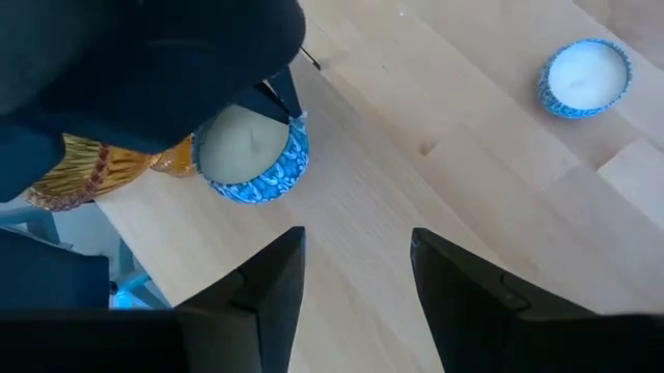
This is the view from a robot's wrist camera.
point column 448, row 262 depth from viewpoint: 7.9 cm
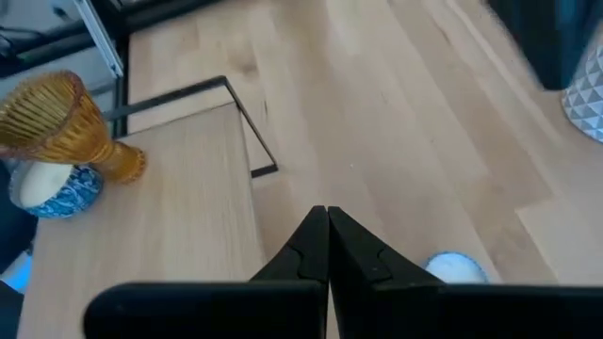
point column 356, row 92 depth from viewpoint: 44.2 cm
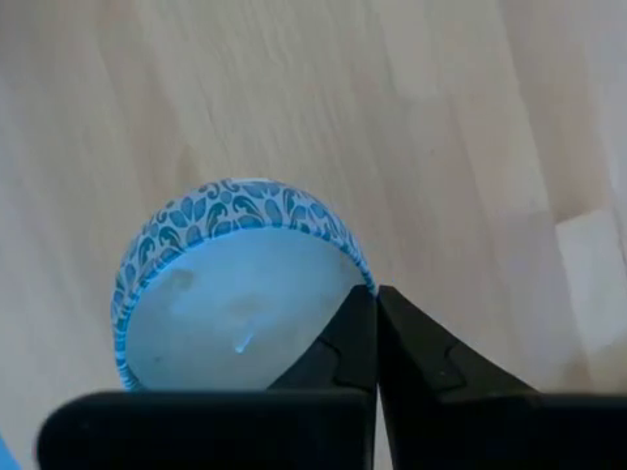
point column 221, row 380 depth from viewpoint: 11.8 cm
